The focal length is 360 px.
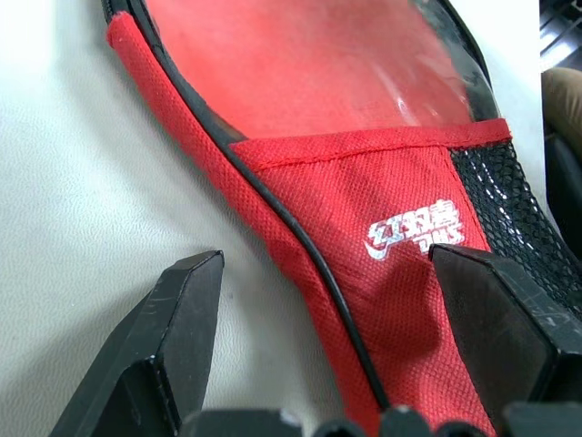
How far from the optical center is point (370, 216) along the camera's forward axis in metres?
0.109

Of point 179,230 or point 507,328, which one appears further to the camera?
point 179,230

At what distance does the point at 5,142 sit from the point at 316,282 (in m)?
0.094

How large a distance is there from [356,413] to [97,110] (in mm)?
114

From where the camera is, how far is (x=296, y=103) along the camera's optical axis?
124 millimetres

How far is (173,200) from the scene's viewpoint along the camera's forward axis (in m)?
0.108

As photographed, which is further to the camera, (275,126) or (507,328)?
(275,126)

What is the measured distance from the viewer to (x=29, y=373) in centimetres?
8.1

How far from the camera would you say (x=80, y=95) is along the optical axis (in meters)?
0.110

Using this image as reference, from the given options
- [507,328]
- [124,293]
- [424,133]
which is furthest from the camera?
[424,133]

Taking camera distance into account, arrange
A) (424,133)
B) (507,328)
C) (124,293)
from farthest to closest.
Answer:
1. (424,133)
2. (124,293)
3. (507,328)

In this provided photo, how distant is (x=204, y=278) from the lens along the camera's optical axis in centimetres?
8.3

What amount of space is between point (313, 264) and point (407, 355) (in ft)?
0.115

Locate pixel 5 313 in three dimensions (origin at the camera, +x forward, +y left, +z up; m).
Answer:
(0.084, 0.068, -0.022)

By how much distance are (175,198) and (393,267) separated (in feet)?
0.224

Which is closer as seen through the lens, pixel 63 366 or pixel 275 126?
pixel 63 366

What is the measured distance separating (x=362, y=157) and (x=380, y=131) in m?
0.016

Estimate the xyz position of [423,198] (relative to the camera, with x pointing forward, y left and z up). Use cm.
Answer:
(12.0, -4.4, 0.7)

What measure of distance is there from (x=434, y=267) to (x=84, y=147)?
107 millimetres

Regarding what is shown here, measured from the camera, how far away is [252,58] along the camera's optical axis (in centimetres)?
12.5

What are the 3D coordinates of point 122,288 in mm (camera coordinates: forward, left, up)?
(96, 45, -18)

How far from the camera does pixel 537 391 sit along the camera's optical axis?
0.062 meters

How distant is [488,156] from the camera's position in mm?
151
